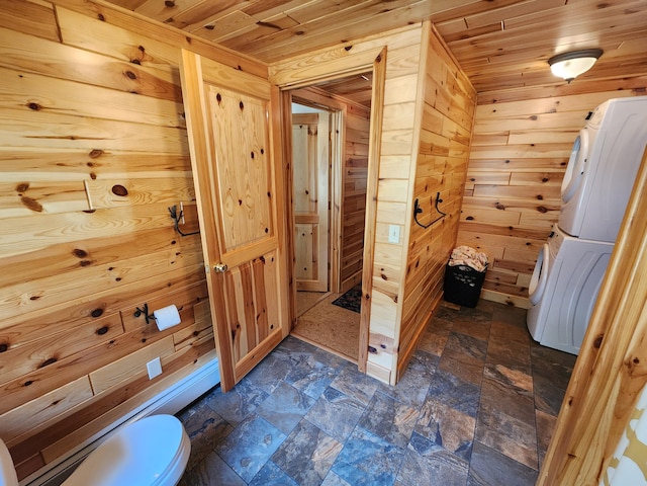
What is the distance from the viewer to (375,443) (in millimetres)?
1433

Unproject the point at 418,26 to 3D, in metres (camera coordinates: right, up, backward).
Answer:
(0.45, 1.04, -1.25)

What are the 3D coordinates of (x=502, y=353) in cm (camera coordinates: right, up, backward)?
(146, -90, -212)

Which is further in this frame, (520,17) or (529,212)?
(529,212)

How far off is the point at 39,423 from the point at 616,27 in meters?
3.25

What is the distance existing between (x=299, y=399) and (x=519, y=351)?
183cm

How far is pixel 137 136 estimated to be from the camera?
4.16ft

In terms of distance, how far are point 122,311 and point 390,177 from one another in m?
1.58

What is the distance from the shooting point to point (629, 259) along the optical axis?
0.62 meters

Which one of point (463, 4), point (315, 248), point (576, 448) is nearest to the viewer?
point (576, 448)

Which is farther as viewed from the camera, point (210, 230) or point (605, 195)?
point (605, 195)

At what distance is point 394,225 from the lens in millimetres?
1541

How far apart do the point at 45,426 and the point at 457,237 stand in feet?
11.4

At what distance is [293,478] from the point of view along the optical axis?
1270mm

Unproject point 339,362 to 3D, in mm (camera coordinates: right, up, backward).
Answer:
(122, -936, -2039)

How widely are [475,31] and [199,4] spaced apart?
1330mm

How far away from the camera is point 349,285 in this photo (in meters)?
3.32

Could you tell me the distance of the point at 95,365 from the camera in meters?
1.26

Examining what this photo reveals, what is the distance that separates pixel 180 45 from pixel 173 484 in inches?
78.9

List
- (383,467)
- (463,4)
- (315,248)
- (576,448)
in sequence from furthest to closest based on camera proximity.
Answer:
(315,248) → (383,467) → (463,4) → (576,448)

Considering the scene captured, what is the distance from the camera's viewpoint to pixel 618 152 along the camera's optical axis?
1694mm

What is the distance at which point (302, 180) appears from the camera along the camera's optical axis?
9.55 ft

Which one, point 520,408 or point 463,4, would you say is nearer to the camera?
point 463,4
